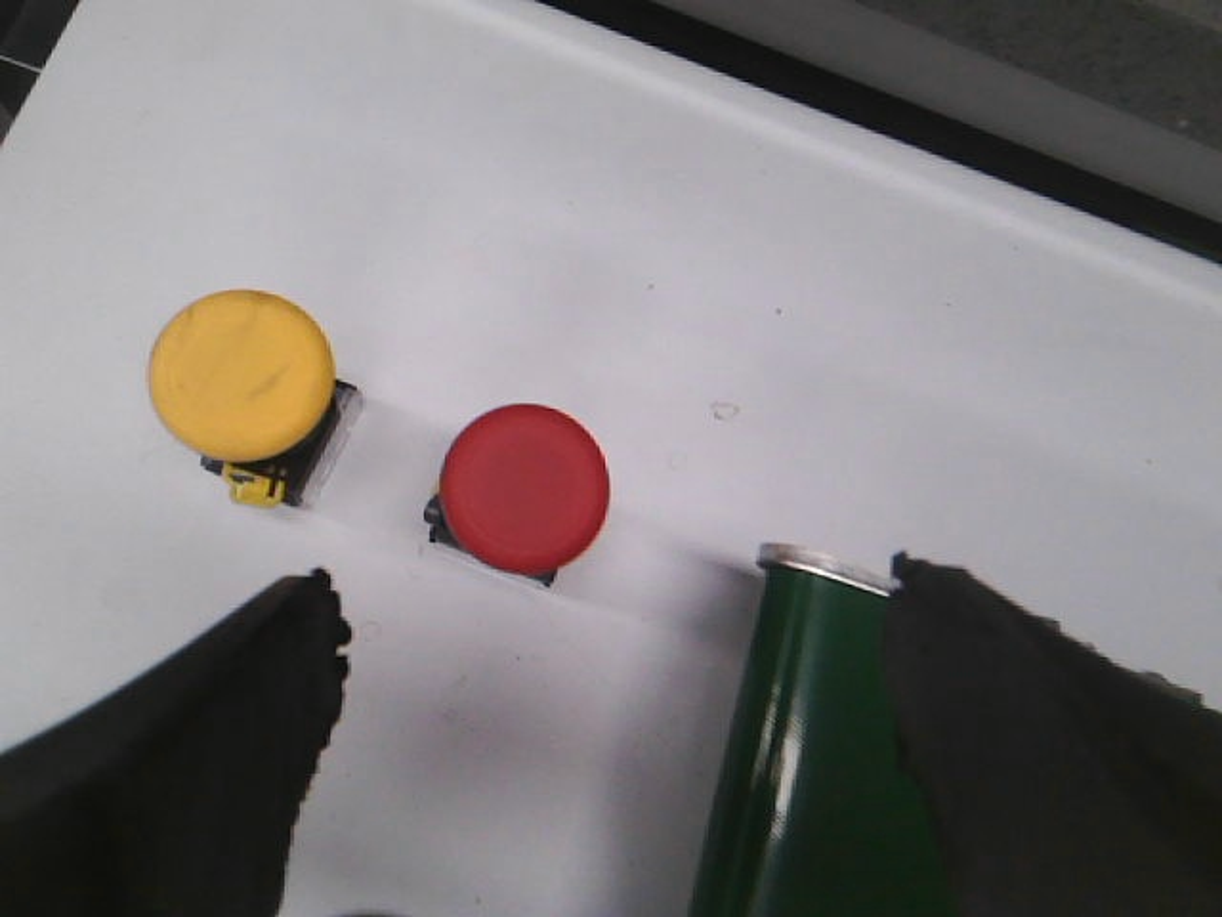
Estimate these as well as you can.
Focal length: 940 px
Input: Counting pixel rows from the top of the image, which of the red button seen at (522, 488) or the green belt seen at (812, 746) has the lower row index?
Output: the red button
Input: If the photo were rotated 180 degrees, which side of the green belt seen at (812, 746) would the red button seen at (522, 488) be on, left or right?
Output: right
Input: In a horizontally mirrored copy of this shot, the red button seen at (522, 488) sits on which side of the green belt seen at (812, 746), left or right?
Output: right
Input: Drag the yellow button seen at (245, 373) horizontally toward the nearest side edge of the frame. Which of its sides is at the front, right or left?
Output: left
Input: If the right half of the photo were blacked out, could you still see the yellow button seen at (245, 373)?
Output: yes
